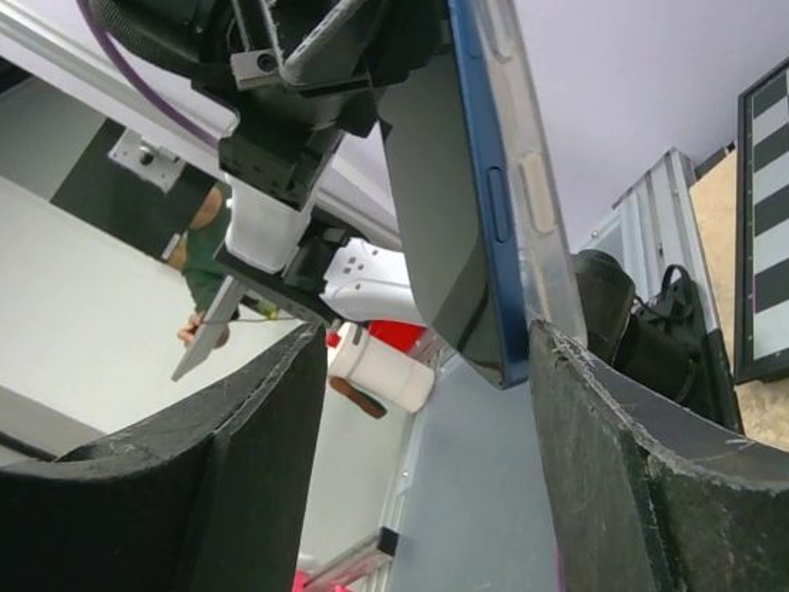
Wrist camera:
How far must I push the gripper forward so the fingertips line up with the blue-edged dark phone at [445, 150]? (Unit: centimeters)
4.0 cm
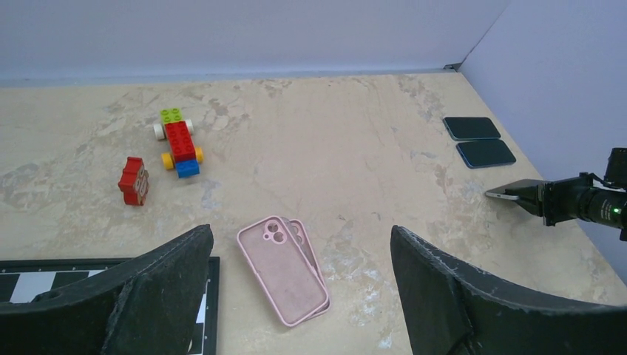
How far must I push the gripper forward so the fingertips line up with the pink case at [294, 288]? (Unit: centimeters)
10.5 cm
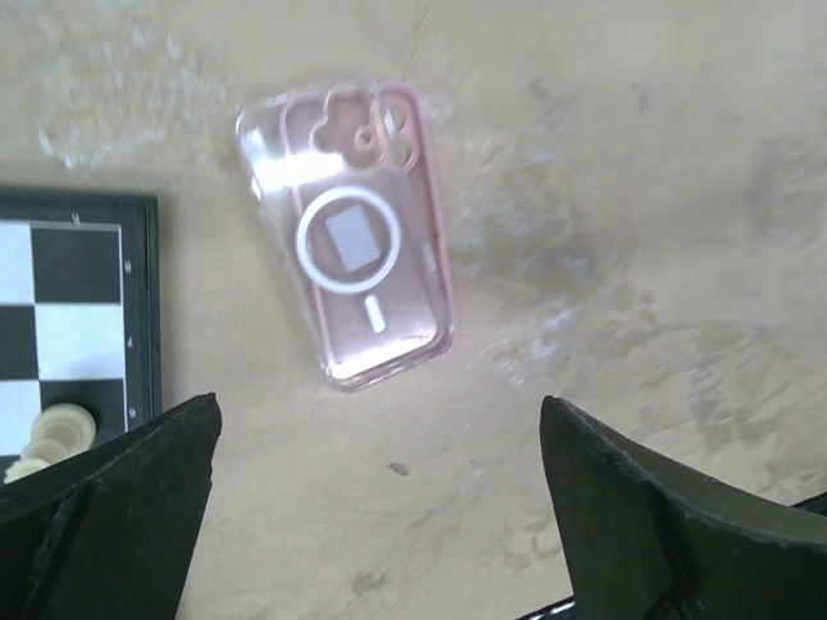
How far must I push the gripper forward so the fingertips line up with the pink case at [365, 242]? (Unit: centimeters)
14.8 cm
